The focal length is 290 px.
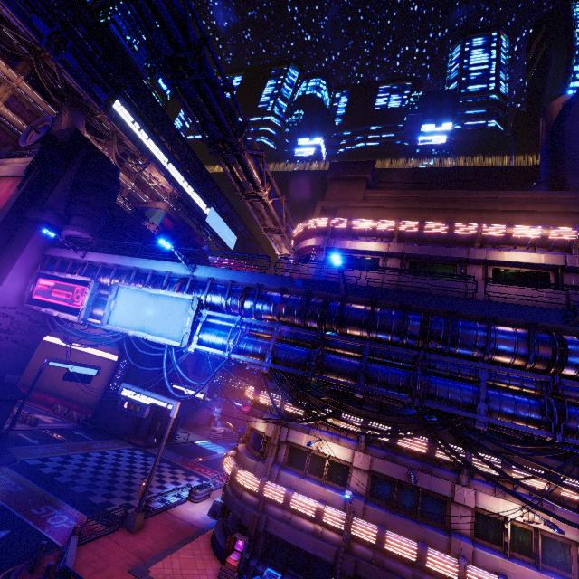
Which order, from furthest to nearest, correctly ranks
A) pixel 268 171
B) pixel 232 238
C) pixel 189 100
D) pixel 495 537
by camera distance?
pixel 232 238, pixel 268 171, pixel 189 100, pixel 495 537

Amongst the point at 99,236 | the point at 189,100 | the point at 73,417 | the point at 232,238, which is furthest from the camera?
the point at 232,238

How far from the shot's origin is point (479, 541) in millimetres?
13961

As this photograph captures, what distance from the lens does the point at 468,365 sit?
12914 millimetres

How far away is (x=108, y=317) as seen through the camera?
19.3 metres

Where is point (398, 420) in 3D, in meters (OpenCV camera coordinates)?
(6.20, 7.44, 16.47)

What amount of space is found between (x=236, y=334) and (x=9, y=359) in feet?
68.4

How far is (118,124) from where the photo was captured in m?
43.5

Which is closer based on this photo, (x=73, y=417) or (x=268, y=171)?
(x=268, y=171)

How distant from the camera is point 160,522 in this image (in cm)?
1866

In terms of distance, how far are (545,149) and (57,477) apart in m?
46.2

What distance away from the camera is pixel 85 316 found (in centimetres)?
2025

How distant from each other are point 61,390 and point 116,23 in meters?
78.6

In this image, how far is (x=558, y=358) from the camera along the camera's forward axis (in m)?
11.7

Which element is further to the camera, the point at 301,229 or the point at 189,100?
the point at 301,229

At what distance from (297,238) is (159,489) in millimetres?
23811

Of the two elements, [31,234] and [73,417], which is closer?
[31,234]

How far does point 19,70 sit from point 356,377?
181 feet

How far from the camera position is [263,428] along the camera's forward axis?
60.3ft

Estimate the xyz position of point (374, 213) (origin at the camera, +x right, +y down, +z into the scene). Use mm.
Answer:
(7095, -6336, 24281)

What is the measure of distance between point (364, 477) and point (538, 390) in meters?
9.75

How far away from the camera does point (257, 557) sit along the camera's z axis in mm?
16172

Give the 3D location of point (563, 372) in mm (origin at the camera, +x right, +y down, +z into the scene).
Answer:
(11240, 3400, 11891)
